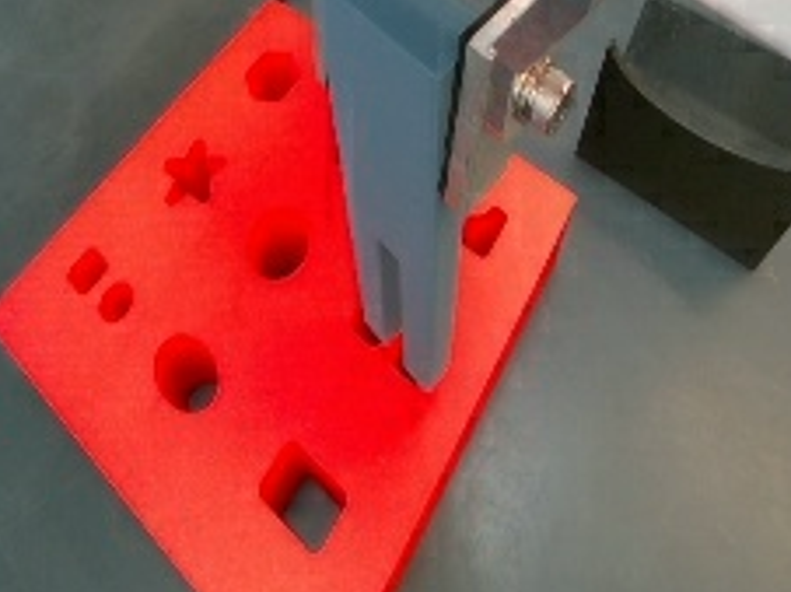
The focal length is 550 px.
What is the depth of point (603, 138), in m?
0.348
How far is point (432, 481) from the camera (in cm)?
24.1
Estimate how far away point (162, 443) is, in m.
0.253
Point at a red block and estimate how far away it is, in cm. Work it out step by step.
Location: (215, 260)
Edge pixels: (82, 211), (457, 457)
Apparent size = sqrt((457 - 82)^2 + (457 - 211)^2) = 448 px
Actual size ≈ 22.9 cm
Distance from the camera = focal length * actual size / apparent size = 550 * 22.9 / 448 = 28.1 cm
